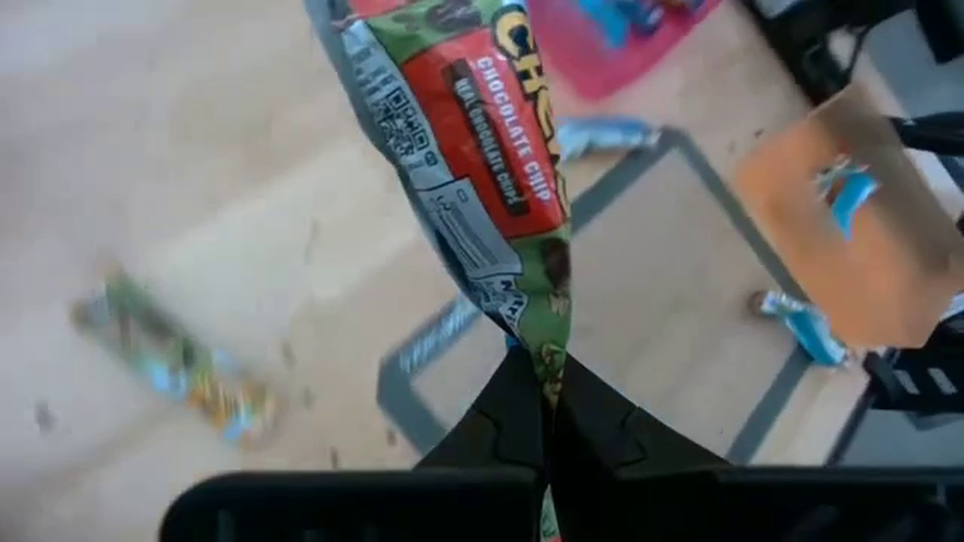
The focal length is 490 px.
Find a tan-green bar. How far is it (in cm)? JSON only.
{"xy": [166, 359], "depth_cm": 28.0}
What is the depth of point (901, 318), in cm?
50.3
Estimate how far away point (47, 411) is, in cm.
27.2
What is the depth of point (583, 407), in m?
0.075
